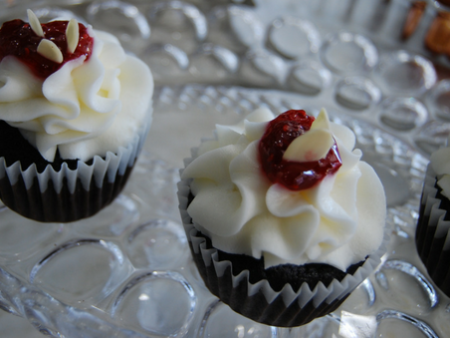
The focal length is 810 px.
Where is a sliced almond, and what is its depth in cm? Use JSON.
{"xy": [310, 146], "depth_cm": 25.0}
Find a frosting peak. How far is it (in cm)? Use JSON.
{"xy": [282, 208], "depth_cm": 25.4}
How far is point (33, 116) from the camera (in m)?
0.28
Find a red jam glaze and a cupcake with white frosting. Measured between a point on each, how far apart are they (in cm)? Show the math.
Red jam glaze: at (30, 41), depth ~ 27.9 cm
Cupcake with white frosting: at (282, 216), depth ~ 25.5 cm
Difference in the image plane ~ 10.2 cm
Depth difference = 27.9 - 25.5 = 2.4 cm
Distance = sqrt(difference in the image plane**2 + depth difference**2) = sqrt(10.2**2 + 2.4**2) = 10.5 cm
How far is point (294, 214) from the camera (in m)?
0.25
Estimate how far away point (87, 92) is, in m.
0.28
